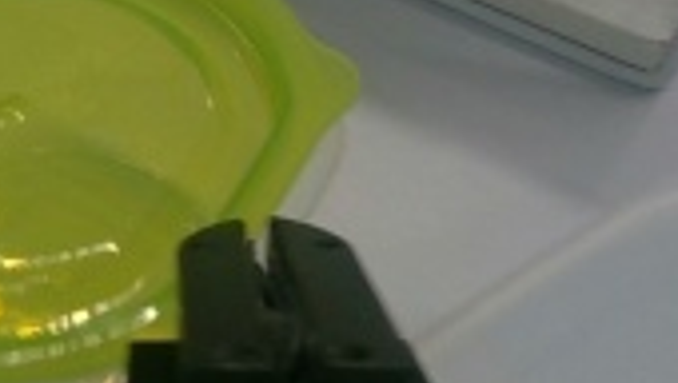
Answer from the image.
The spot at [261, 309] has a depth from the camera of 0.09 m.
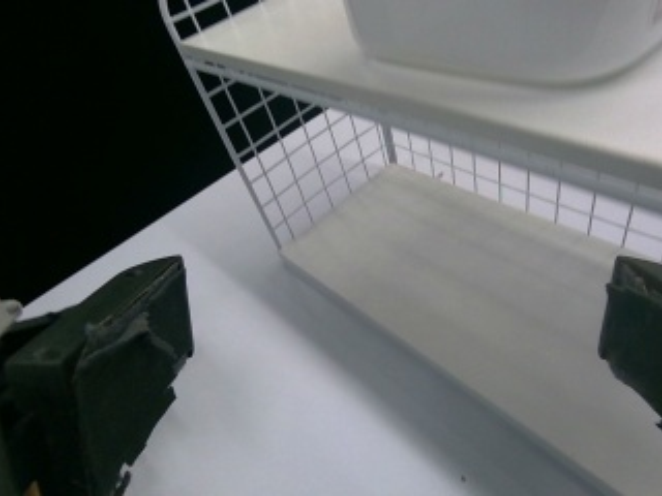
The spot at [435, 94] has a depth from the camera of 0.15 m.
